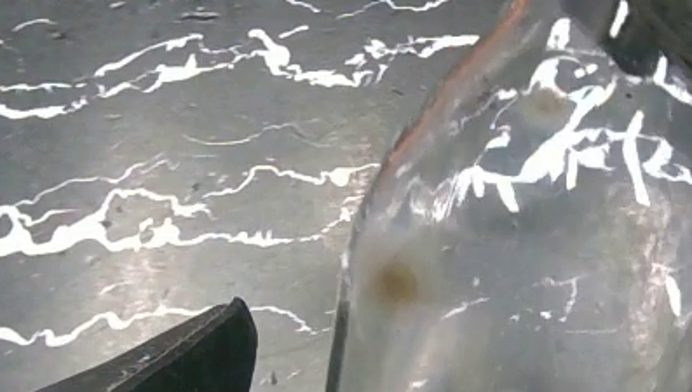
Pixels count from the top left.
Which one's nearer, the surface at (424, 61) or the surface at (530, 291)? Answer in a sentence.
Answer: The nearer one is the surface at (530, 291).
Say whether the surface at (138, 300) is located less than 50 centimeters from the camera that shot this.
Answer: yes
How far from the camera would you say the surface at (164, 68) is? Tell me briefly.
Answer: Looks like 31.9 centimeters.
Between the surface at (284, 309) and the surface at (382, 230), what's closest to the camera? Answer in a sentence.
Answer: The surface at (382, 230) is the nearer one.
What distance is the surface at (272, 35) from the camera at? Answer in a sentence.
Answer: It's about 31.4 centimeters away.
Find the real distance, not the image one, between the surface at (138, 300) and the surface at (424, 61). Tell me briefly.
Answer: 14.1 centimeters or so.
